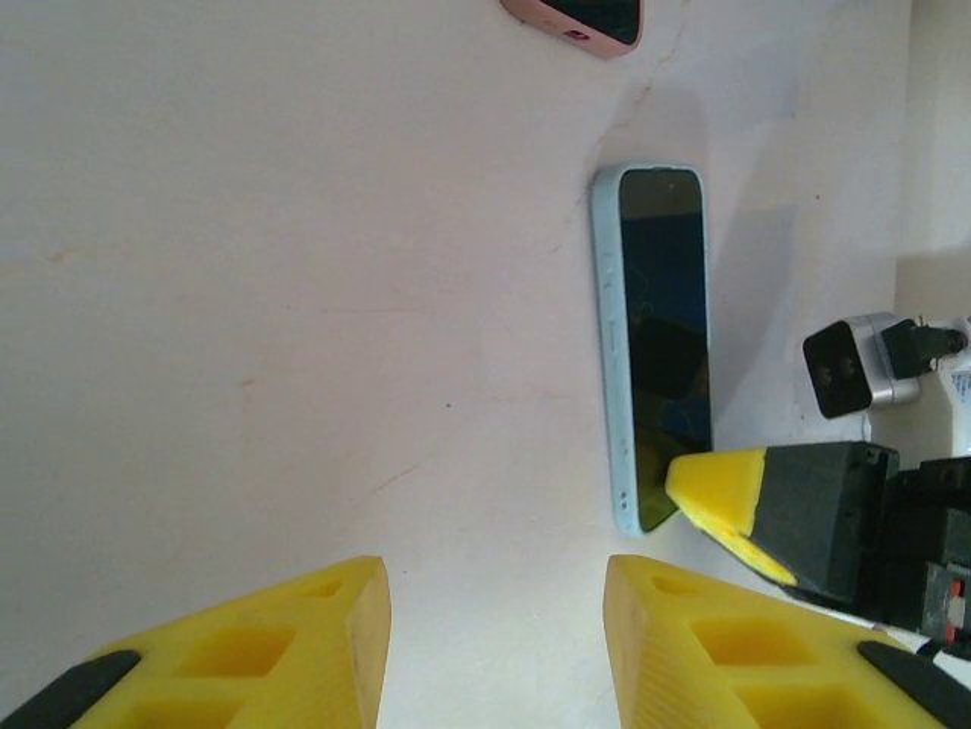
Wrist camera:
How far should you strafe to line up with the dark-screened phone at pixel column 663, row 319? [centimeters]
Right 7.0 centimeters
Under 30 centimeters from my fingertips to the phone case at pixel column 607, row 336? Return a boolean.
True
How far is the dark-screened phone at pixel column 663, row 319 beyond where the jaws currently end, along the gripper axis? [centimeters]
About 16.0 centimeters
